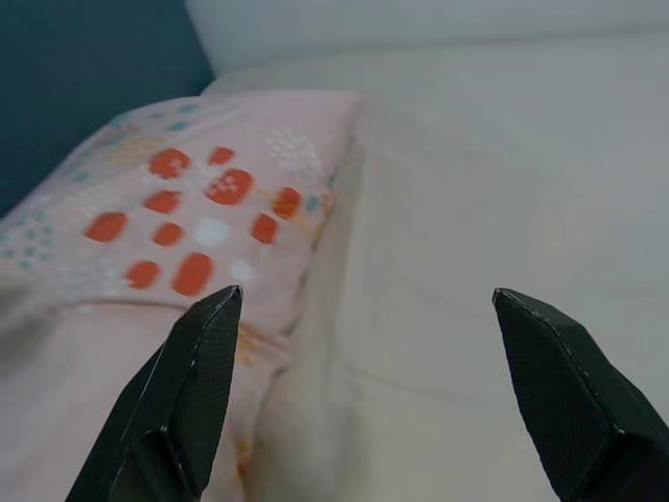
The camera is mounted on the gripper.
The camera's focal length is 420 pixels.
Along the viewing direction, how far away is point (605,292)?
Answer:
around 15.2in
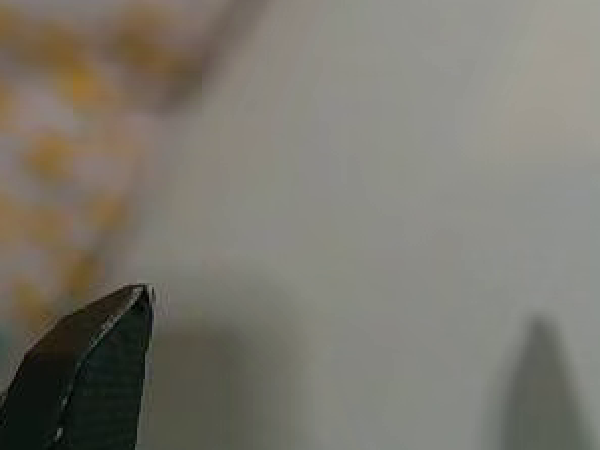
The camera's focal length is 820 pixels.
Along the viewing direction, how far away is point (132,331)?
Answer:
around 4.0in
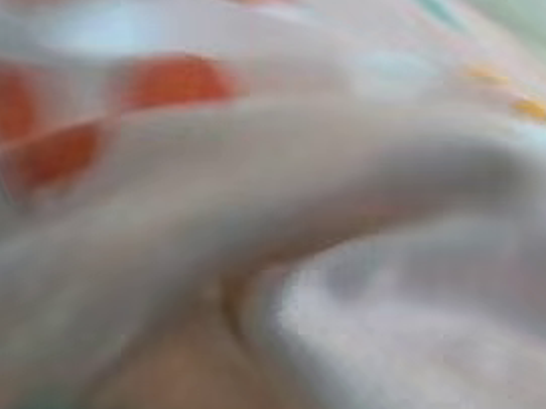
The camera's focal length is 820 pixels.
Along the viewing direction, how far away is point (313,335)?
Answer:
around 3.4in
